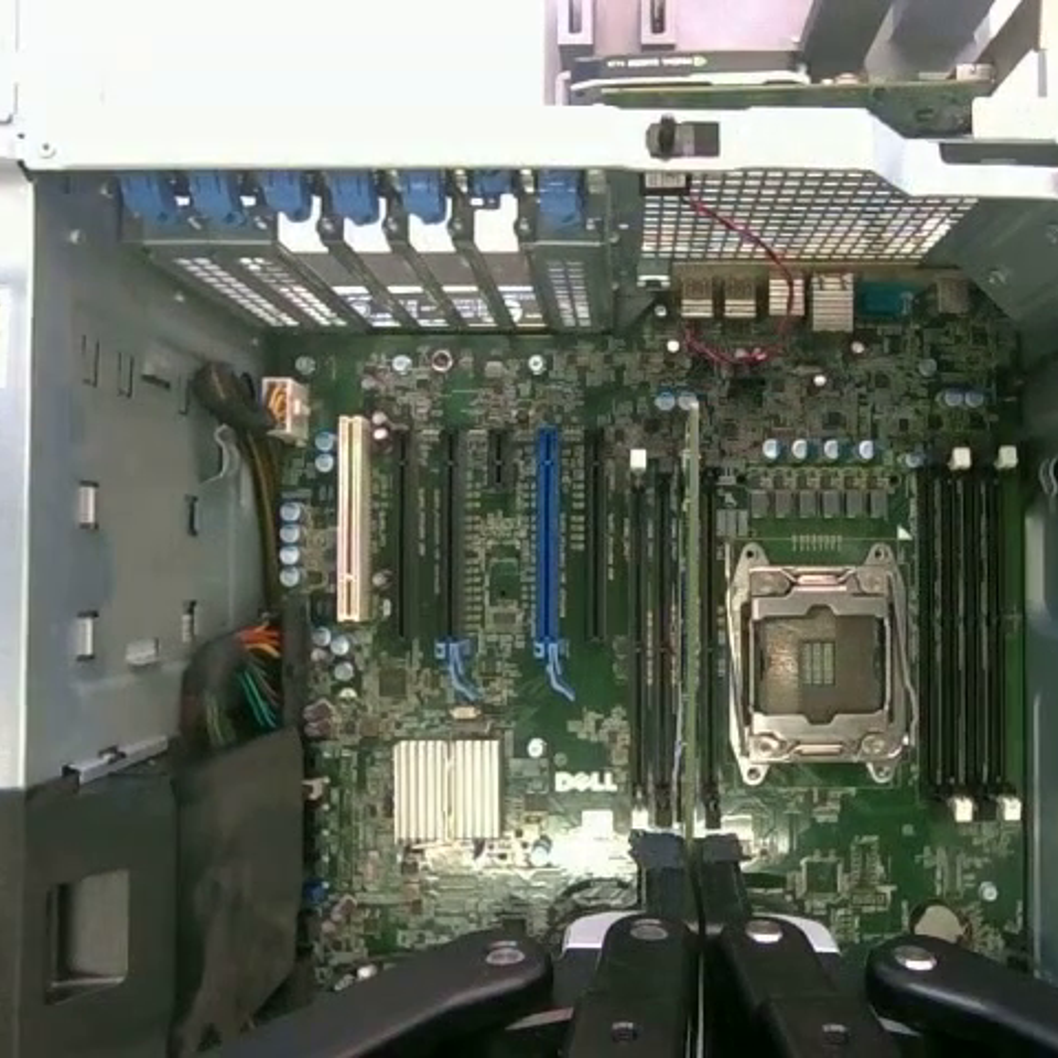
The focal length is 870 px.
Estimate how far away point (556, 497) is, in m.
0.367
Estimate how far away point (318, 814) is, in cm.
36.8
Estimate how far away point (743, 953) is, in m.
0.095
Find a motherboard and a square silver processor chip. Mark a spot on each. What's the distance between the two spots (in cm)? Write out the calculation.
Motherboard: pixel (633, 583), depth ≈ 37.2 cm
Square silver processor chip: pixel (818, 688), depth ≈ 37.2 cm
Difference across the image ≈ 9.1 cm
Depth difference = 37.2 − 37.2 = 0.0 cm
Distance = √(difference across the image² + depth difference²) = √(9.1² + 0.0²) = 9.1 cm
